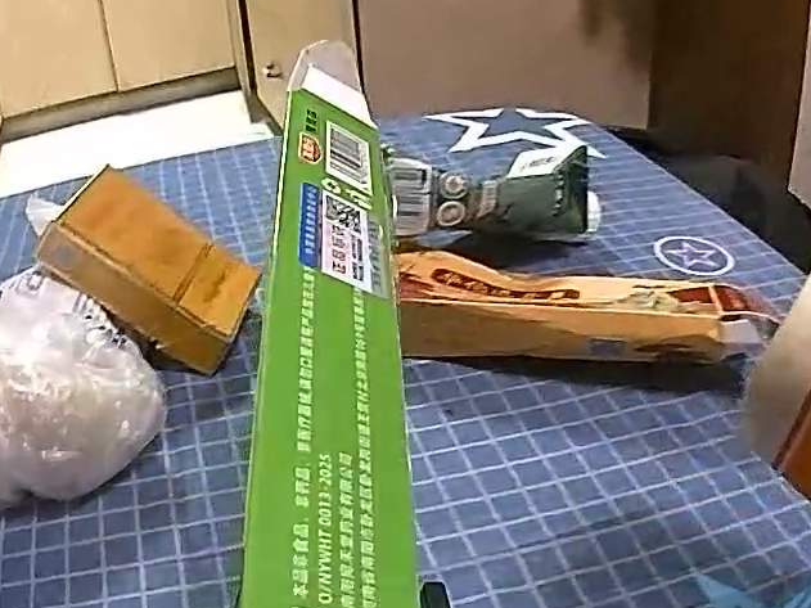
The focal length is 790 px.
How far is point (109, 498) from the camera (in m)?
0.275
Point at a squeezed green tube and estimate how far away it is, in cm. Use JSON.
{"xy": [495, 196], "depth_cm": 32.3}
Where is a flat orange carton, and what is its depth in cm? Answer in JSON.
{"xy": [572, 318], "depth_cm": 28.1}
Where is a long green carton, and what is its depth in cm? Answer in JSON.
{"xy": [334, 427], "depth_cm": 11.2}
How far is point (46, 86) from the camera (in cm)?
233.1
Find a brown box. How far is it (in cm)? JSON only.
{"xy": [154, 273], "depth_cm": 31.1}
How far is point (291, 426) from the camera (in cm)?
10.9
